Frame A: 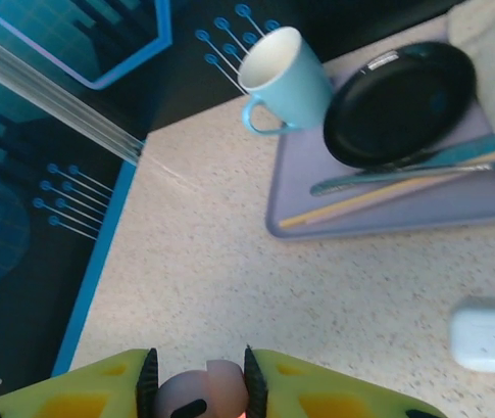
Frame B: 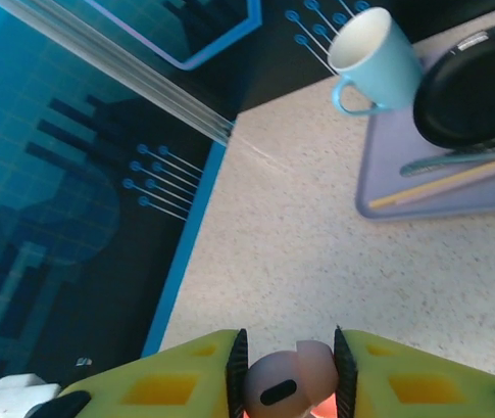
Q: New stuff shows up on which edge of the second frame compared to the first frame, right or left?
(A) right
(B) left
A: (B)
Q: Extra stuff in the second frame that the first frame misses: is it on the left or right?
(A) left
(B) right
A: (A)
